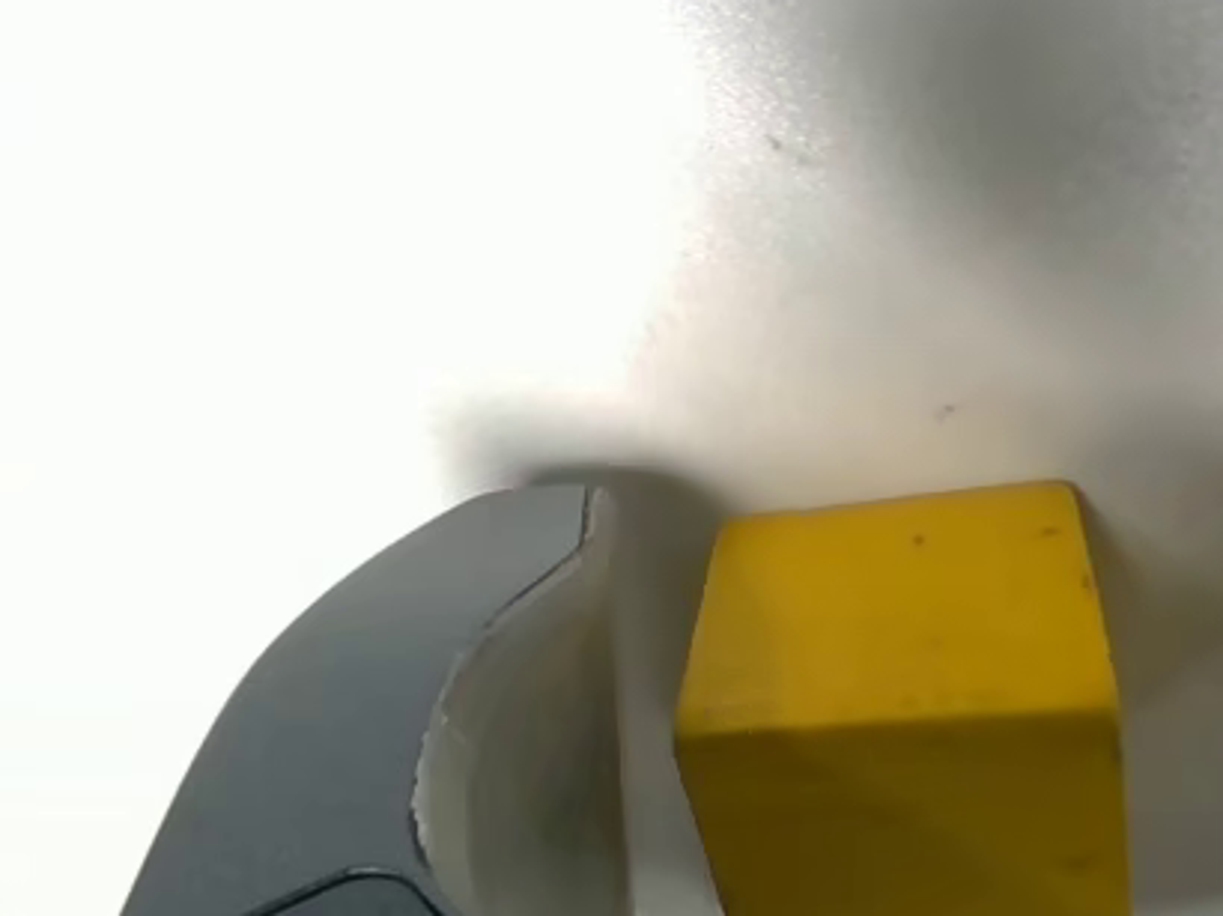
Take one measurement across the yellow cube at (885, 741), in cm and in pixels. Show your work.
Physical size ≈ 4.0 cm
Endpoints: (678, 751), (1119, 731)
Size in pixels = √((1119 - 678)² + (751 - 731)²) = 441 px
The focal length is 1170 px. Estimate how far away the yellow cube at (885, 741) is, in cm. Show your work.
Distance from the camera = focal length · physical size / size in pixels = 1170 · 4.0 / 441 = 10.6 cm
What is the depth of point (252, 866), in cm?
7.6
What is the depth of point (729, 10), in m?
0.110
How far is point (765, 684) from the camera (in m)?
0.115
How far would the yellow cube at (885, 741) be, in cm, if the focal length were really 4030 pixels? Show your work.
Distance from the camera = focal length · physical size / size in pixels = 4030 · 4.0 / 441 = 36.6 cm
